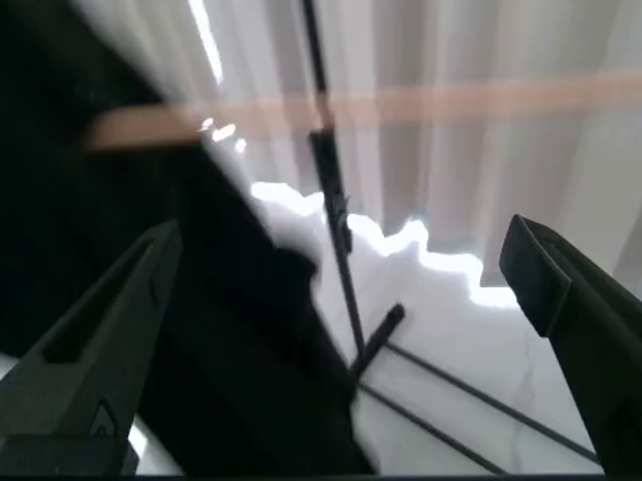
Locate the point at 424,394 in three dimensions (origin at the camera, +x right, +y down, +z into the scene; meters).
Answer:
(0.267, 0.398, 1.111)

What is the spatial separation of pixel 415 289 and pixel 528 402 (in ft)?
1.363

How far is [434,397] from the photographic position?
110.3 centimetres

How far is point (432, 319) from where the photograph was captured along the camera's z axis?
1231mm

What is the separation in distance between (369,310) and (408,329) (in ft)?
0.407

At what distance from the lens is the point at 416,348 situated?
119.2cm

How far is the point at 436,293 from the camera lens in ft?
4.174

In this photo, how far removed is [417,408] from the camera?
1091mm

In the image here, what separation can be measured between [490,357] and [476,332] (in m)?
0.074

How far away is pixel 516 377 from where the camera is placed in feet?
3.617

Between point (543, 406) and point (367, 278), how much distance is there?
57.3cm

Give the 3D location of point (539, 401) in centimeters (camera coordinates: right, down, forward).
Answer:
(53.9, 39.7, 106.4)

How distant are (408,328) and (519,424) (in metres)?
0.357

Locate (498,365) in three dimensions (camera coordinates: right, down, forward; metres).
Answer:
(0.462, 0.326, 1.127)

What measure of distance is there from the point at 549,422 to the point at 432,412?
27.0 centimetres

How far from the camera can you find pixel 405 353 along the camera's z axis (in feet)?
3.920

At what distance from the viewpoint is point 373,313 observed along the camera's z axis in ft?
4.177

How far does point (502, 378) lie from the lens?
43.65 inches
